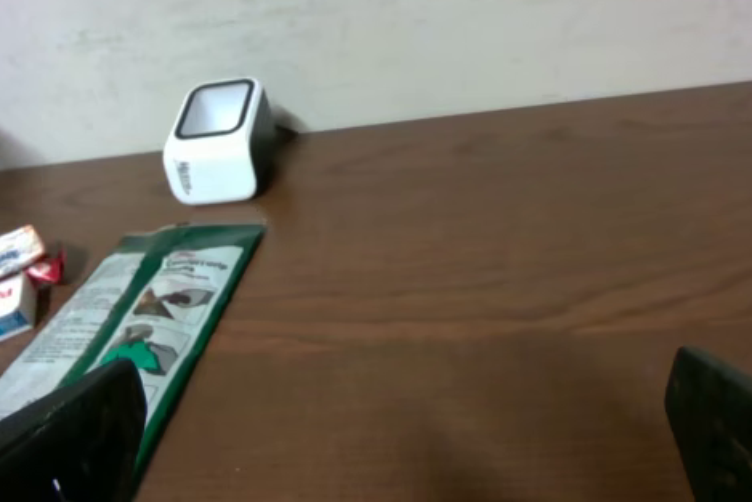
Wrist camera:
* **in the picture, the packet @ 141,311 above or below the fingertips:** Above.
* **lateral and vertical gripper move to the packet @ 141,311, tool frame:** Left: 0.179 m and down: 0.142 m.
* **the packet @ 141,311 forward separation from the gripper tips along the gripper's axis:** 0.226 m.
